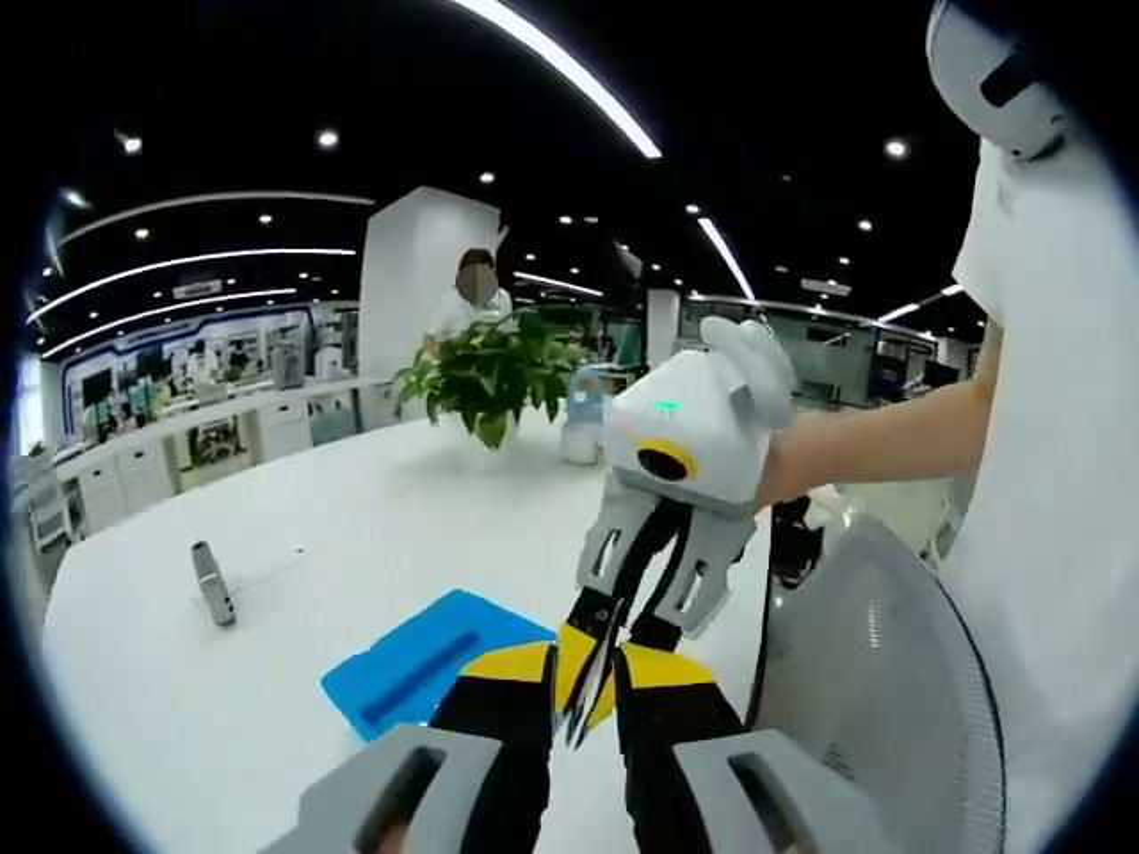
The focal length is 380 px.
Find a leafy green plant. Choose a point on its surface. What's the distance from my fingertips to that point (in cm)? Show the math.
Where the fingertips would meet: pixel (601, 636), depth ≈ 11.6 cm
Leafy green plant: pixel (500, 365), depth ≈ 66.4 cm
Forward = object depth - fingertip depth = 66.4 - 11.6 = 54.8 cm
Right of the fingertips ≈ -17.0 cm
Down from the fingertips ≈ -23.4 cm
Distance = √(forward² + right² + down²) = √(54.8² + (-17.0)² + (-23.4)²) = 62.0 cm
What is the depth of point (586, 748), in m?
0.221
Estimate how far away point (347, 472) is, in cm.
71.9
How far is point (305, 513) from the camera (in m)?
0.521
